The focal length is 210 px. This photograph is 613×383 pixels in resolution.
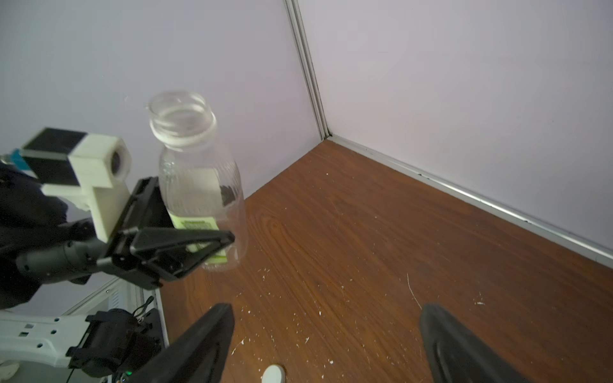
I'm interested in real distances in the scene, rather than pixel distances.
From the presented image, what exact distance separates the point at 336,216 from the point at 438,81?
37.5cm

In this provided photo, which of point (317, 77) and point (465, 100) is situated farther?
point (317, 77)

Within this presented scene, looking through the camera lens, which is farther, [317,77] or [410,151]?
[317,77]

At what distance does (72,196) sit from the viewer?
17.5cm

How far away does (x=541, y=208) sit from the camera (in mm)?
411

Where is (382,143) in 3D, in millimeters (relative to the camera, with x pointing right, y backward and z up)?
(200, -655, 140)

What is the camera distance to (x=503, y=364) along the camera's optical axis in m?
0.06

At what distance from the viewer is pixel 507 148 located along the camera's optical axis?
0.40 metres

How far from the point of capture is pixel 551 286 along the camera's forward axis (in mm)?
381

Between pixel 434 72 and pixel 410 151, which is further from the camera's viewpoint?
pixel 410 151

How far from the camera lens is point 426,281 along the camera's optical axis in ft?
1.44

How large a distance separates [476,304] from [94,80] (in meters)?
0.86

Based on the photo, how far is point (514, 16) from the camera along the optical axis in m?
0.30

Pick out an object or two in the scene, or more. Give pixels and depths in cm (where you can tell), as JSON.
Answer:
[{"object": "loose white cap", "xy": [273, 377]}, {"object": "yellow-green label", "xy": [197, 223], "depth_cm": 19.9}]

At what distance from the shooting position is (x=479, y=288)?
16.05 inches

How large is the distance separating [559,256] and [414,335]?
317mm

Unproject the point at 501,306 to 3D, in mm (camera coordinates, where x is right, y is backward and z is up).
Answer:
(325, -380, -189)

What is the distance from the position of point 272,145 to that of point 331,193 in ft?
0.93
